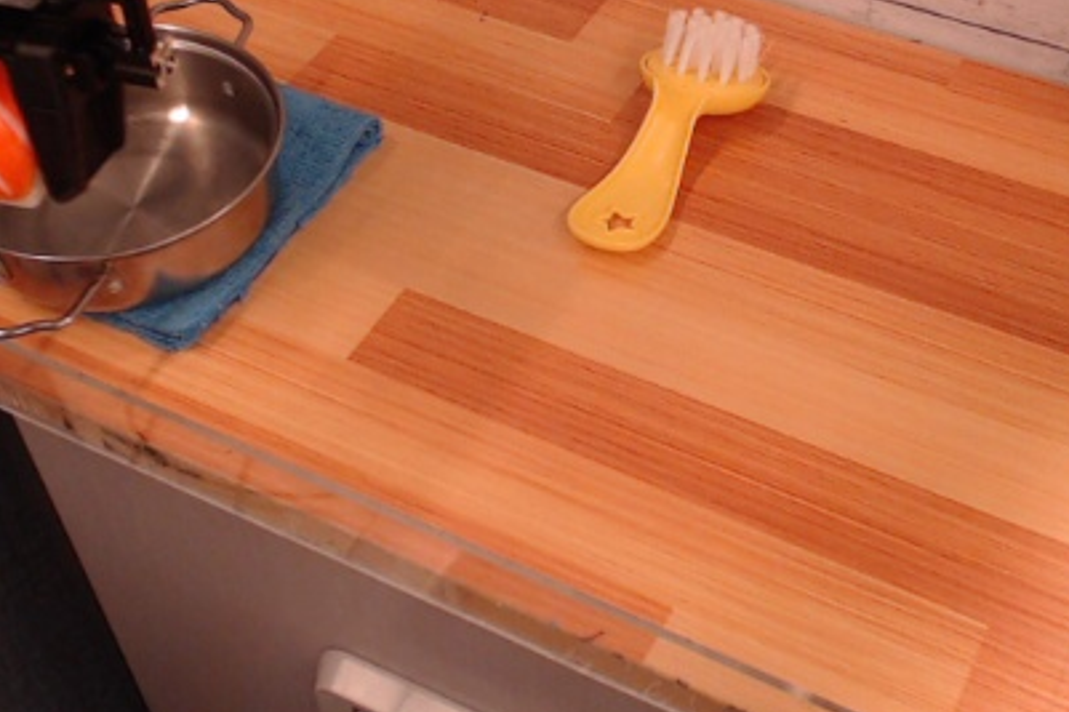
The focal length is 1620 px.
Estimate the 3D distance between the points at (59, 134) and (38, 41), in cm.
2.6
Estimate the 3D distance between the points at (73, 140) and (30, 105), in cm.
1.3
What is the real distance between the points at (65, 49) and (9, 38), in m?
0.021
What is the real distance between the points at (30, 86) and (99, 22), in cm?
2.3
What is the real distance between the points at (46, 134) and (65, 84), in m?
0.020
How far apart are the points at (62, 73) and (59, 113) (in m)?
0.012
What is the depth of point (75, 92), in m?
0.397
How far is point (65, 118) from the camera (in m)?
0.400
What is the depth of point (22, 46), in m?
0.389
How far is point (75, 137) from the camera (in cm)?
40.6
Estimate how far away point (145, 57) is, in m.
0.392
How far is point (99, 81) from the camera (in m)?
0.407
